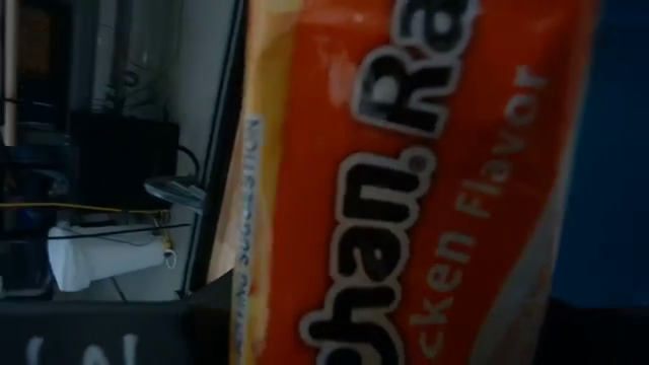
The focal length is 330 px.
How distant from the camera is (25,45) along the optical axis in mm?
1896

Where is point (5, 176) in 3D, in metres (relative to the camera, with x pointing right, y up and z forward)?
(-2.089, 0.059, 2.113)

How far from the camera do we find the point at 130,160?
6.039 feet

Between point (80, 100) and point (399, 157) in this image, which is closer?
point (399, 157)

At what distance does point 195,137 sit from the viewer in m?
1.961

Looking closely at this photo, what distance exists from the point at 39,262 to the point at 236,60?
3451mm

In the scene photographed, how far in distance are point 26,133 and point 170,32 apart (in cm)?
105.3

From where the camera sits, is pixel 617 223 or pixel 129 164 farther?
pixel 129 164

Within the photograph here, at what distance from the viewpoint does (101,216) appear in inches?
79.54

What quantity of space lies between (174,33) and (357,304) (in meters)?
2.571

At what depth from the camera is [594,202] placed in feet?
0.433

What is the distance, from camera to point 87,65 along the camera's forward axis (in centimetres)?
210.2

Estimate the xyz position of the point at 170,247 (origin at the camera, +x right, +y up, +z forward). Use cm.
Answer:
(-102.1, -40.5, 213.6)

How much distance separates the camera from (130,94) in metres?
2.276

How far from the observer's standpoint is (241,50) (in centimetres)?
30.2

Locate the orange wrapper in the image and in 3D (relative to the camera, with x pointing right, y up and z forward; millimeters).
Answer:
(407, 183), at (12, 0, 51)

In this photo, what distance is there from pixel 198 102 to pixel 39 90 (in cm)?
94.7
